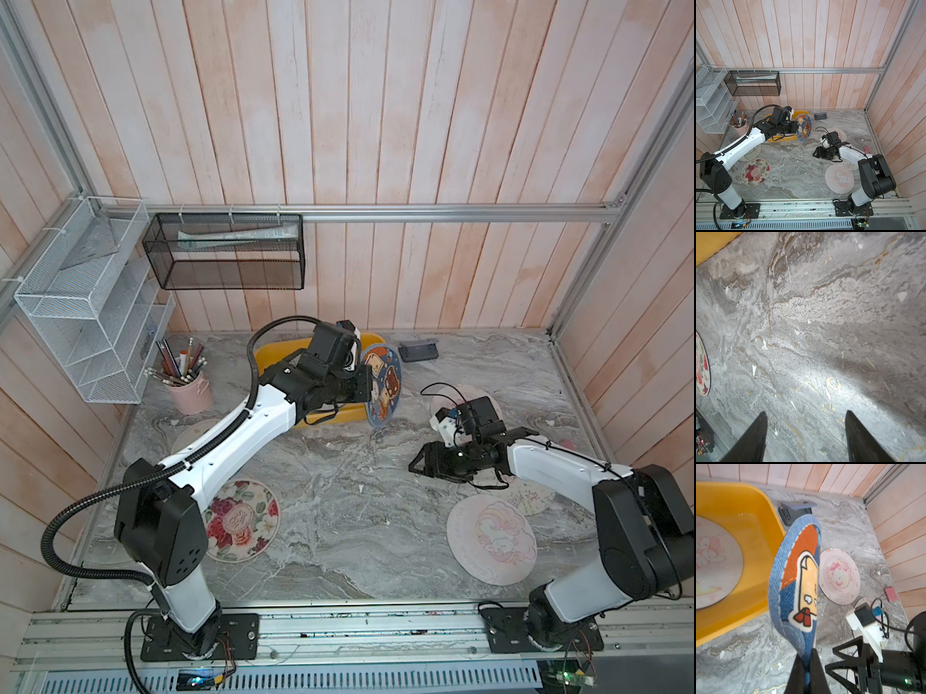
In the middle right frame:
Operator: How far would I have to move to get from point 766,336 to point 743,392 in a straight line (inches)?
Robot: approx. 4.8 inches
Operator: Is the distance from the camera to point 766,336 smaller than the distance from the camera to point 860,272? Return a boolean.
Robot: false
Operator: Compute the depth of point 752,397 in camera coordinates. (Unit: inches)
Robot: approx. 8.5 inches
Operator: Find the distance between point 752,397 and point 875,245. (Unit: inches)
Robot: approx. 9.5 inches
